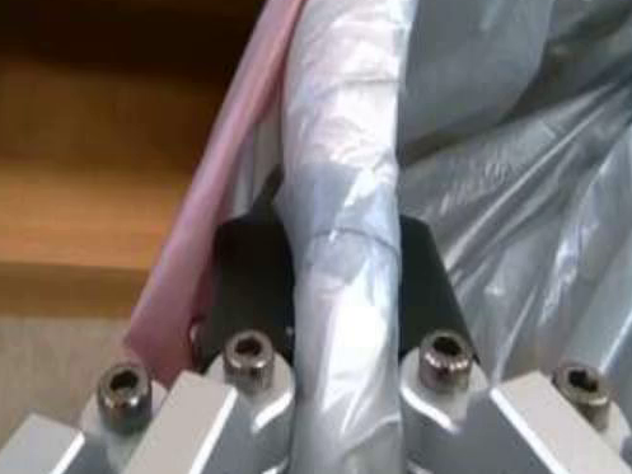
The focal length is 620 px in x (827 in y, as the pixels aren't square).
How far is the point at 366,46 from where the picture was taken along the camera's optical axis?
0.382ft

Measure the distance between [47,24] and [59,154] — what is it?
0.15m

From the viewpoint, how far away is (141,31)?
656mm

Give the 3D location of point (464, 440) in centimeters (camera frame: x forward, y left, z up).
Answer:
(9.0, -2.0, -2.1)

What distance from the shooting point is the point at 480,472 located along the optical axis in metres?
0.09

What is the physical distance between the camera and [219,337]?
0.339 feet

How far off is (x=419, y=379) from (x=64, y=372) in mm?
454

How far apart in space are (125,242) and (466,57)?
39.3 cm

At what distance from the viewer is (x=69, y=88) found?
1.875 feet

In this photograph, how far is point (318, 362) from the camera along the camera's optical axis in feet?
0.32

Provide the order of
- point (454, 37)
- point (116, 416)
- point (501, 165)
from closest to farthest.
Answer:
point (116, 416), point (454, 37), point (501, 165)

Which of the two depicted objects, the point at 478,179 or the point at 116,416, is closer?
the point at 116,416

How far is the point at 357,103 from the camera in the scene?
0.11 m

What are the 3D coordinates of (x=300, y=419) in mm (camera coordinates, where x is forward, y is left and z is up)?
(97, 3, -21)

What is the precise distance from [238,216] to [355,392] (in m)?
0.04

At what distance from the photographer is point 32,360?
484mm

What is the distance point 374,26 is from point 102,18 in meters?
0.60

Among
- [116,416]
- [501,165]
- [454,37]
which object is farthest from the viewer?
[501,165]

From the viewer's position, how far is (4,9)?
600 millimetres

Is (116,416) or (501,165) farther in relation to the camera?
(501,165)

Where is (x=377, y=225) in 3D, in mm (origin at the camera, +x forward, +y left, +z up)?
(106, -10, 2)

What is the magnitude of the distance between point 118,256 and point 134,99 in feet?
0.50

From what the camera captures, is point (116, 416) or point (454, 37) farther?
point (454, 37)
